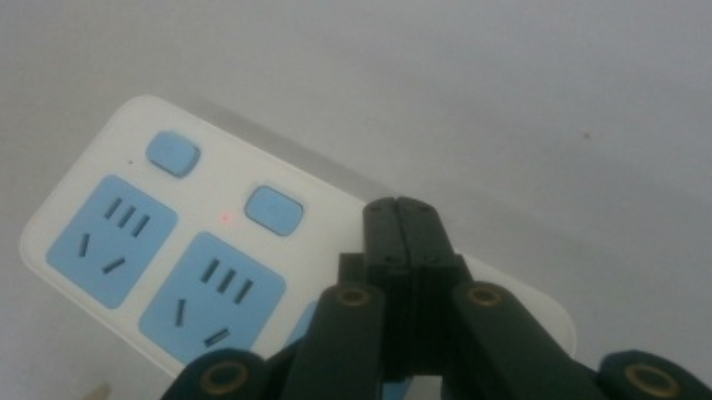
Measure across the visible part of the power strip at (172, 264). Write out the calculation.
Real size ≈ 6.8 cm
Endpoints: (121, 333), (259, 151)
Apparent size = √((259 - 121)² + (333 - 151)²) = 228 px
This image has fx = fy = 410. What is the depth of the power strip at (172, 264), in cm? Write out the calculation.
Depth = focal length · real size / apparent size = 410 · 6.8 / 228 = 12.2 cm
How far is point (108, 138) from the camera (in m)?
0.14
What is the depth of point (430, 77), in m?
0.17
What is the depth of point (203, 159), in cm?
13.3
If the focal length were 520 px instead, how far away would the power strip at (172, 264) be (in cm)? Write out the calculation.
Depth = focal length · real size / apparent size = 520 · 6.8 / 228 = 15.5 cm
